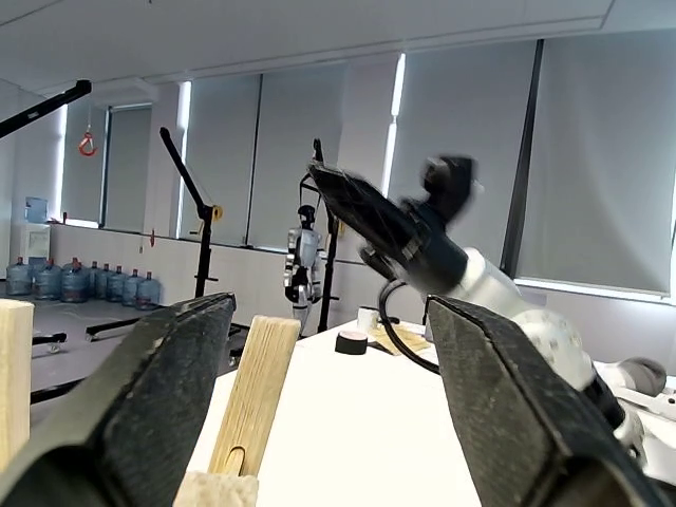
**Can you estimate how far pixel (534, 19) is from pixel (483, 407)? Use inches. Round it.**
About 95in.

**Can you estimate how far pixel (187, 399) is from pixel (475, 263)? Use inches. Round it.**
About 10in.

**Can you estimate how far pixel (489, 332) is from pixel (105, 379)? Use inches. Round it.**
About 3in.

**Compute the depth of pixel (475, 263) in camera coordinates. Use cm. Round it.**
Close to 26cm.

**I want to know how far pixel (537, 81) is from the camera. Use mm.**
Roughly 1899mm.

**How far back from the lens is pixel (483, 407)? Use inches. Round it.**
3in, roughly.

